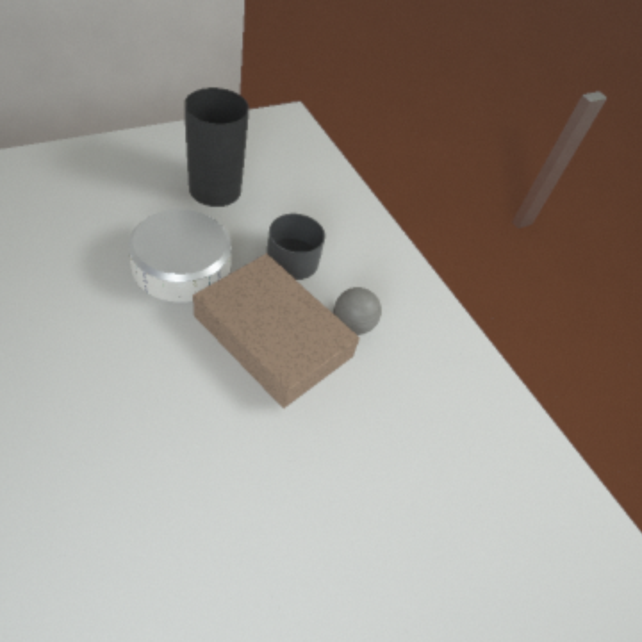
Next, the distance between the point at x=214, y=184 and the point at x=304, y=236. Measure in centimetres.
9.7
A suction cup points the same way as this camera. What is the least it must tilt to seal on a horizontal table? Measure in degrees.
39
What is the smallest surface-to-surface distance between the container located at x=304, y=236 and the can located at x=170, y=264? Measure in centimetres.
3.3
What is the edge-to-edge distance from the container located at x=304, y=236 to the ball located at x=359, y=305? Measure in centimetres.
4.3
